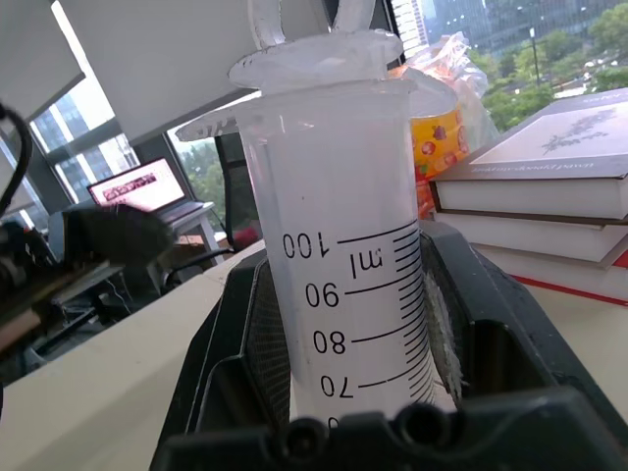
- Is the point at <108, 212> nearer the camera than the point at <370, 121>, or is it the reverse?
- the point at <370, 121>
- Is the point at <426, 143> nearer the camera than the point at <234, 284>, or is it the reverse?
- the point at <234, 284>
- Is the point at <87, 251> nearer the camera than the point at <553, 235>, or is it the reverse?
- the point at <87, 251>
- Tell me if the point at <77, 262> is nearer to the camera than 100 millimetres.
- no
